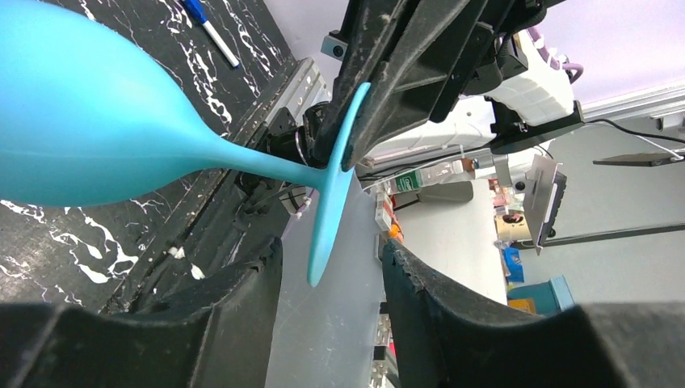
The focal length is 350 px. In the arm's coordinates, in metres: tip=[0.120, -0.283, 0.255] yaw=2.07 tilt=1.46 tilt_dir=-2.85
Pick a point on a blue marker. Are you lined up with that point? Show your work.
Blue marker: at (200, 18)
Going straight down, the gripper lands at: (36, 290)
Error right in the image ≈ 0.060 m
Error up in the image ≈ 0.357 m
Image right, in the arm's axes = (cos(yaw), sin(yaw)) = (cos(2.07), sin(2.07)) = (-0.479, 0.878)
Image up, in the arm's axes = (-sin(yaw), cos(yaw)) = (-0.878, -0.479)
Move = error right * image right + error up * image up = 0.060 * (-0.479, 0.878) + 0.357 * (-0.878, -0.479) = (-0.342, -0.118) m
New position = tip + move = (0.120, -0.283) + (-0.342, -0.118) = (-0.222, -0.401) m
Length of the move = sqrt((-0.342)^2 + (-0.118)^2) = 0.362 m
Lined up (within 0.02 m)? 0.362 >= 0.02, so no
